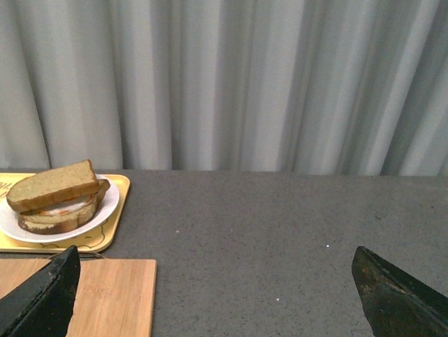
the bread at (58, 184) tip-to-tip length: 137 millimeters
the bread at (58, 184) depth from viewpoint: 525 millimeters
